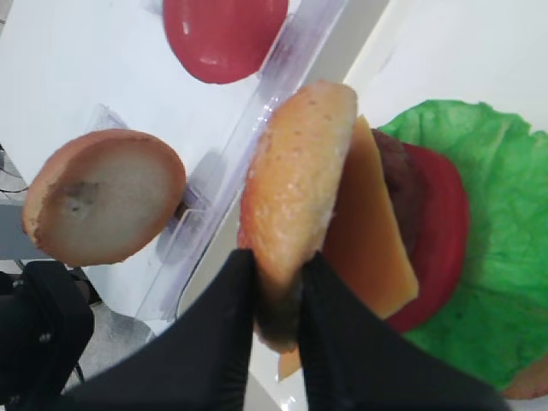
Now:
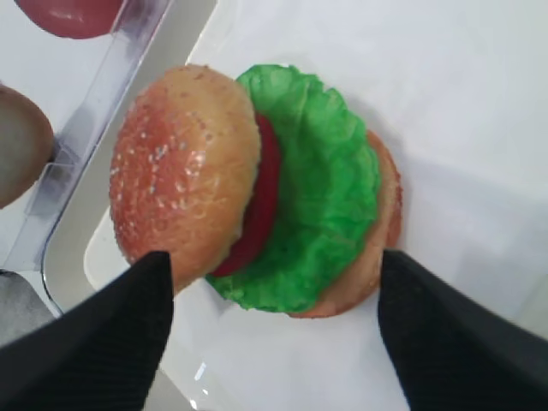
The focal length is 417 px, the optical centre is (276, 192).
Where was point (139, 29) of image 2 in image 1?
[278, 71]
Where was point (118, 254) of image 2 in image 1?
hidden
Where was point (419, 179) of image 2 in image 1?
out of view
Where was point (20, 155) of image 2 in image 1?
[156, 201]
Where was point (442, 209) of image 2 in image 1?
out of view
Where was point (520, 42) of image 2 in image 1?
out of view
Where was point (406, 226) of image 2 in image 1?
out of view
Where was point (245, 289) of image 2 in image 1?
hidden
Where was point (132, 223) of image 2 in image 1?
moved
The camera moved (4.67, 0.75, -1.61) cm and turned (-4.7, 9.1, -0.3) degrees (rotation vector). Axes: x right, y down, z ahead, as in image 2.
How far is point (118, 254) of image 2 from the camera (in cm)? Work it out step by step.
Same point in image 1: hidden, so can't triangulate
Depth by eye ≈ 28.0 cm
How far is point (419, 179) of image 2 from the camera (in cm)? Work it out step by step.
Same point in image 1: out of view, so can't triangulate
Depth by eye ≈ 19.2 cm
